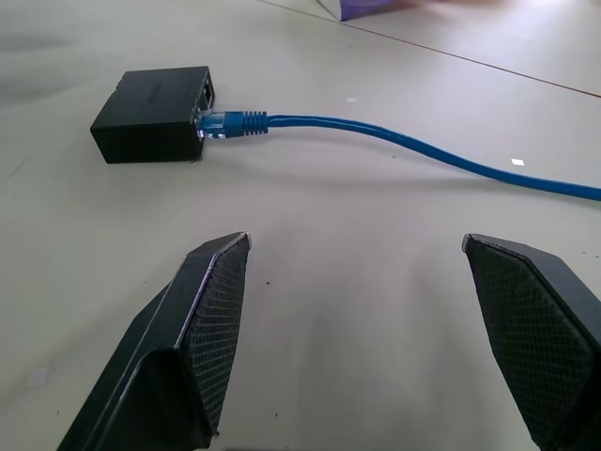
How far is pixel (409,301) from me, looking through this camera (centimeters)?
11.1
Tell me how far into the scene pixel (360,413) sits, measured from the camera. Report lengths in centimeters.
9.3
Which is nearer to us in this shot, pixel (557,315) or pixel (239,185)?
pixel (557,315)
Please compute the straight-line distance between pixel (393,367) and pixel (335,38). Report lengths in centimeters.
23.8
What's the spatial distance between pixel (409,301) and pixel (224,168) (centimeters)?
9.4
